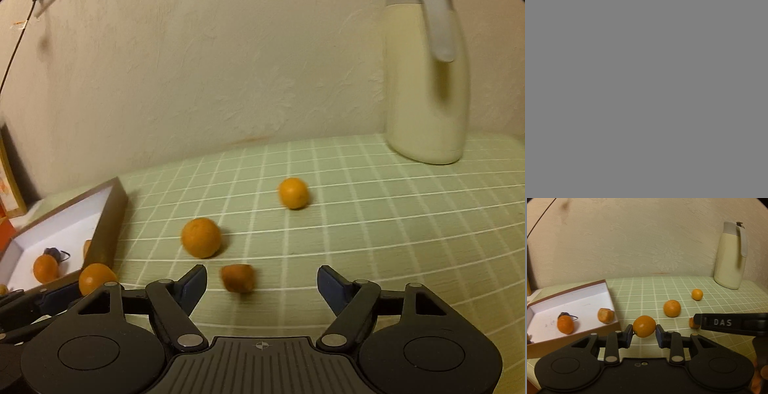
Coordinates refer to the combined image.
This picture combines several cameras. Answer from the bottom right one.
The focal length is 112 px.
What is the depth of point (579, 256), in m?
0.409
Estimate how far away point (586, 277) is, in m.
0.463
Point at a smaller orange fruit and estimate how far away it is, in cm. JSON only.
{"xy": [697, 294], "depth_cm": 28.6}
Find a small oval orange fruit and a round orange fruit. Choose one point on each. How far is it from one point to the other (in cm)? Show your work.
Small oval orange fruit: at (644, 328), depth: about 14.1 cm
Round orange fruit: at (671, 308), depth: about 23.4 cm
Difference in the image plane: about 6.1 cm
Depth difference = 23.4 - 14.1 = 9.3 cm
Distance = sqrt(difference in the image plane^2 + depth difference^2) = sqrt(6.1^2 + 9.3^2) = 11.1 cm
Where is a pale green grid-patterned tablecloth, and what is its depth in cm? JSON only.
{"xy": [647, 291], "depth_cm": 35.0}
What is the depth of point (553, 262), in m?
0.405
